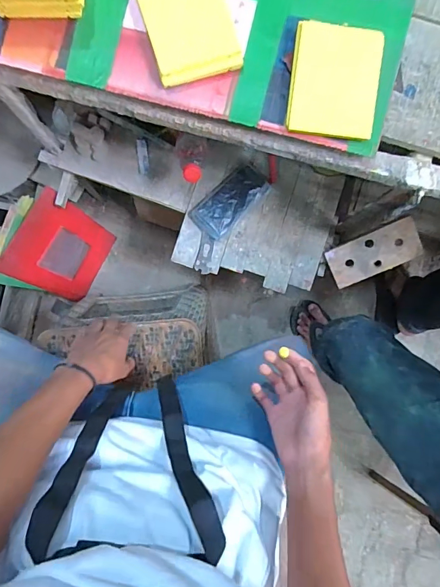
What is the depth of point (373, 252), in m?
0.866
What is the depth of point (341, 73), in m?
0.535
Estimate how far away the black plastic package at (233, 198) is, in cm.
86.1
